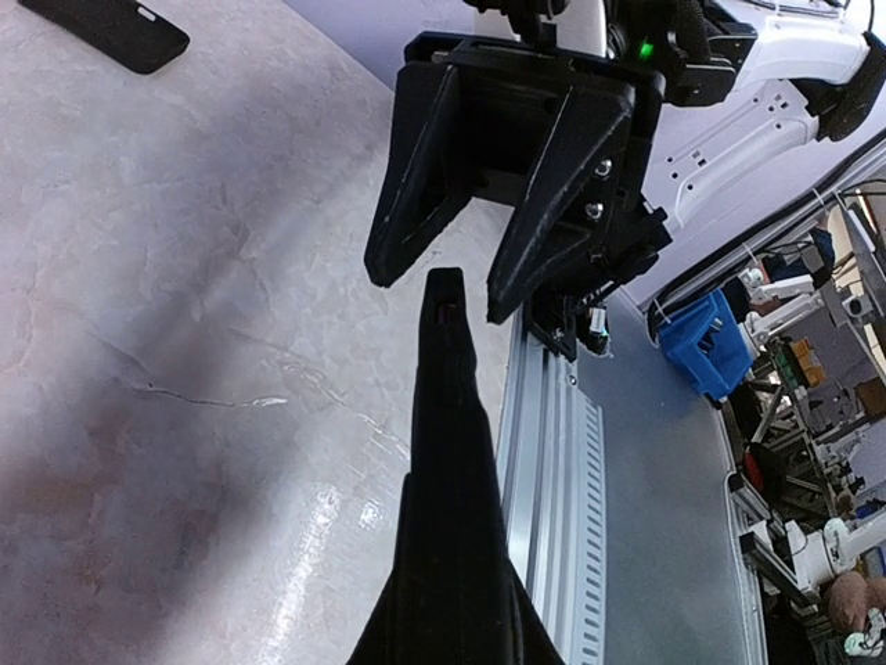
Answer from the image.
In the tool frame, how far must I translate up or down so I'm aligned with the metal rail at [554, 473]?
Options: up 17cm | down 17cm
down 17cm

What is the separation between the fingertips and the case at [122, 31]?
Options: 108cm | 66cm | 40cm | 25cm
40cm

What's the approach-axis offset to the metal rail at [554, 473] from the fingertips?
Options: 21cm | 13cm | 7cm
21cm

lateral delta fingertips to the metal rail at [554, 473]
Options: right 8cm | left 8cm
right 8cm

